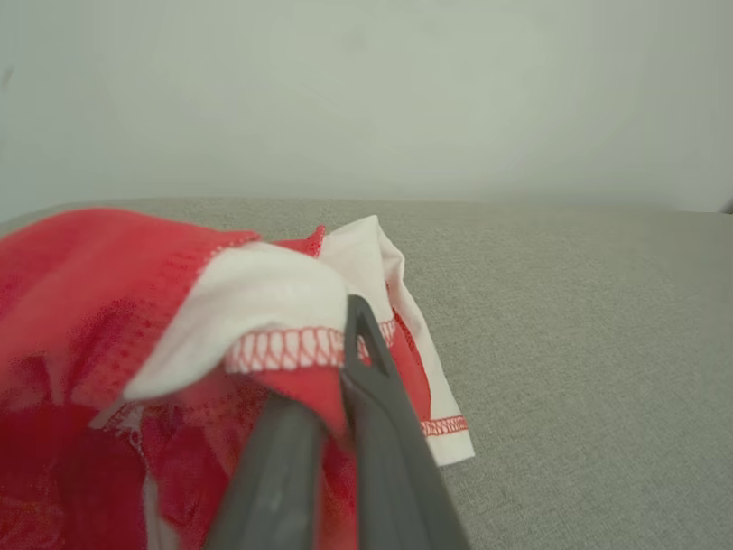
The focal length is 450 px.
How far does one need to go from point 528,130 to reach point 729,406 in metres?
0.347

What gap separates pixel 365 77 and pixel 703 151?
1.723ft

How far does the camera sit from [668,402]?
237mm

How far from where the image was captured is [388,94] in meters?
0.418

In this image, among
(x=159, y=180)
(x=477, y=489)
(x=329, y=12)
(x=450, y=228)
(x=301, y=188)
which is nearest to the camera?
(x=477, y=489)

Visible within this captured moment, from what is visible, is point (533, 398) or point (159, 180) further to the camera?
point (159, 180)

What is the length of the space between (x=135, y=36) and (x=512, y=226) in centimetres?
31.4

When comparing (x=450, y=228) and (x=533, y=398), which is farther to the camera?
(x=450, y=228)

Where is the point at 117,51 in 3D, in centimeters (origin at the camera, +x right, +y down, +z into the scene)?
(-18.4, -16.6, 32.2)

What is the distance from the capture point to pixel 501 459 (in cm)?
18.3

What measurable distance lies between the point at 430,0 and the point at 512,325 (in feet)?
0.931

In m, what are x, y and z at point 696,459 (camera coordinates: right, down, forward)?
(0.164, 0.091, 0.212)

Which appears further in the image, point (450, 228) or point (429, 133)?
point (429, 133)

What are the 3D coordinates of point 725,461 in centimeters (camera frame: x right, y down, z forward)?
(18.3, 9.5, 21.6)

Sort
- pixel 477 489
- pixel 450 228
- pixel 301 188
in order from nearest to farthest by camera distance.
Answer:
pixel 477 489, pixel 450 228, pixel 301 188

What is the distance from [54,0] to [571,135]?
50.8 centimetres

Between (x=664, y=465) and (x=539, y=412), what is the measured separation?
0.066 meters

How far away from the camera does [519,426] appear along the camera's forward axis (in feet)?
0.646

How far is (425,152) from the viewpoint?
1.571 ft

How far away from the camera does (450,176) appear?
0.515 metres

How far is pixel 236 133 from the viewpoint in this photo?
0.398m

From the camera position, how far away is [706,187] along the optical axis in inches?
27.11

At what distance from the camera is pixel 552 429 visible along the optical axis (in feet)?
0.662
